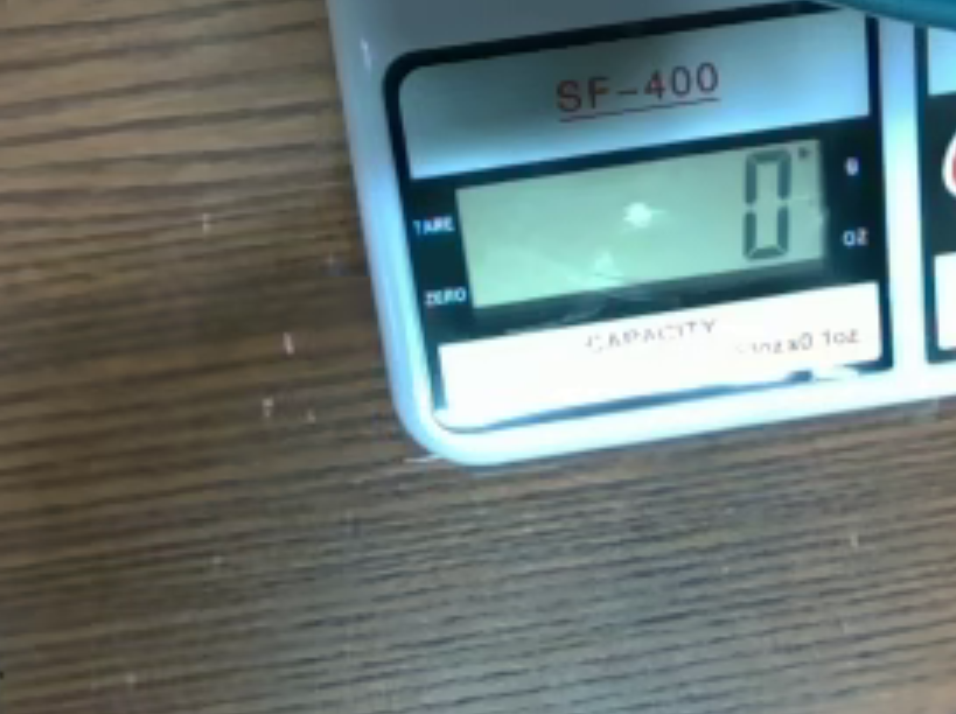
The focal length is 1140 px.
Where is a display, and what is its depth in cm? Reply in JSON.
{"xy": [705, 215], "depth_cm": 16.3}
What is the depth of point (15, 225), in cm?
17.3
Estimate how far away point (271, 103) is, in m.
0.174
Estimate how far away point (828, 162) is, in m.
0.162
